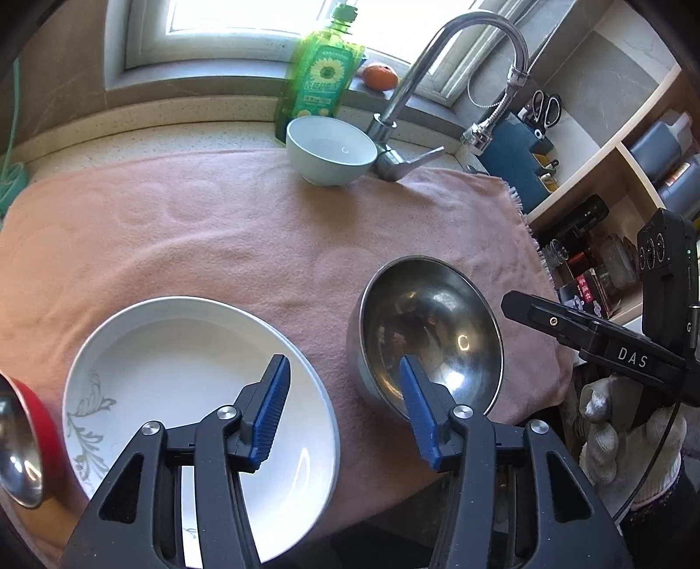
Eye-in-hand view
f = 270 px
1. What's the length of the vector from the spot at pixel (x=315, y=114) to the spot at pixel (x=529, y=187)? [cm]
approx 48.6 centimeters
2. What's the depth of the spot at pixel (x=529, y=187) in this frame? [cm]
Somewhere near 47.8 centimeters.
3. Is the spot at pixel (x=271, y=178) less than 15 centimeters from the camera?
nope
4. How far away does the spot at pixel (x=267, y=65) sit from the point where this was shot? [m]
About 0.351 meters.
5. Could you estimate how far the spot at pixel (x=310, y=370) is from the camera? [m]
About 0.165 meters.
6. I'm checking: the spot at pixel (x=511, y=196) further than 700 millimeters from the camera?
nope
